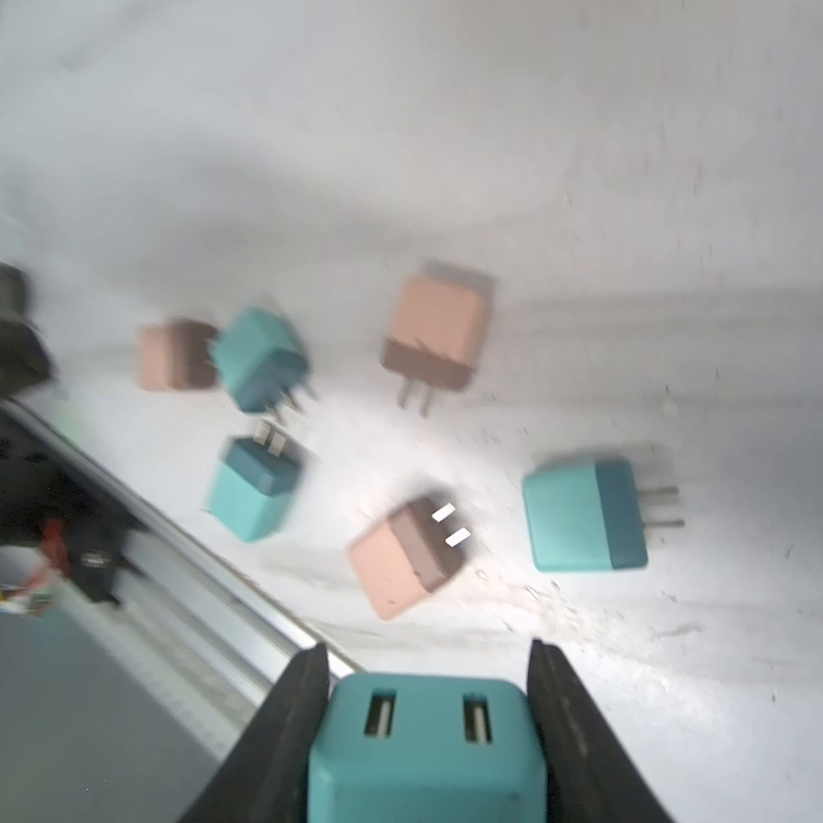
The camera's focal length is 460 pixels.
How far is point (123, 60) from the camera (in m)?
0.345
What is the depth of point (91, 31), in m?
0.360
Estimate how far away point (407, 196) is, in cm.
25.2
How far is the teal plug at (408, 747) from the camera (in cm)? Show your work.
True span ~ 3.5 cm
Endpoints: (312, 747), (541, 747)
Apparent span = 541 - 312 = 229 px
Distance from the camera = focal length * true span / apparent span = 460 * 3.5 / 229 = 7.0 cm
